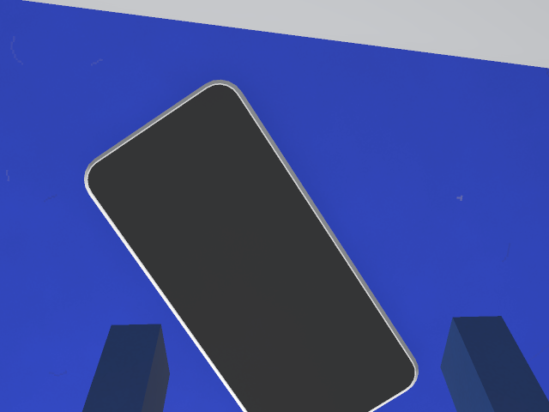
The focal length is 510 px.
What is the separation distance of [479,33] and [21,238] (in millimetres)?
202

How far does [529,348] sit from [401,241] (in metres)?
0.074

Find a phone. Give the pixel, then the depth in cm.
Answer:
[249, 260], 20.3 cm

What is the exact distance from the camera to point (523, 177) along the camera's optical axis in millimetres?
208

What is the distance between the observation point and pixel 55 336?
21.5 centimetres

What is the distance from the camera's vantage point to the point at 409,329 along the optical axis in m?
0.217

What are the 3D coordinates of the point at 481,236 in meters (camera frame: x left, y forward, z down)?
(-0.086, 0.211, 0.013)

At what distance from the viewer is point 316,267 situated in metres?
0.204

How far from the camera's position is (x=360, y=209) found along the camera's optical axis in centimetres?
20.9

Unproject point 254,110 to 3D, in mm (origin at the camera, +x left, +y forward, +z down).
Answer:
(8, 204, -38)

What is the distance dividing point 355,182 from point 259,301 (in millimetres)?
62

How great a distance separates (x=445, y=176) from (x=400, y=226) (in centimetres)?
2.7

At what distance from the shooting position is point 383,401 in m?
0.212

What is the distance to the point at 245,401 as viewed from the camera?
211 millimetres

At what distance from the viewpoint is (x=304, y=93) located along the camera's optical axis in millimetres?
203
